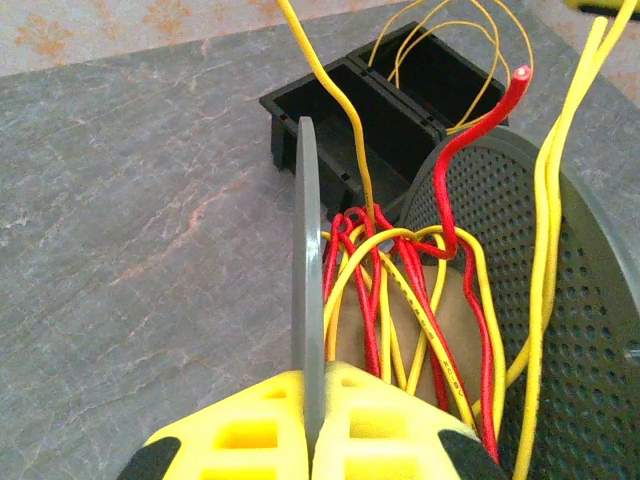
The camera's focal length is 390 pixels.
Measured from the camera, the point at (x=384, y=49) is 46.3 cm away.
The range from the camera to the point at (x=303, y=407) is 7.1 cm.
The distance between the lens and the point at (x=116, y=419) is 31.2 cm.
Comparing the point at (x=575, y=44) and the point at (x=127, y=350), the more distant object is the point at (x=575, y=44).
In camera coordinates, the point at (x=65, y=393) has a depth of 31.6 cm.
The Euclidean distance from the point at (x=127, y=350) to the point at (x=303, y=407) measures 31.8 cm.
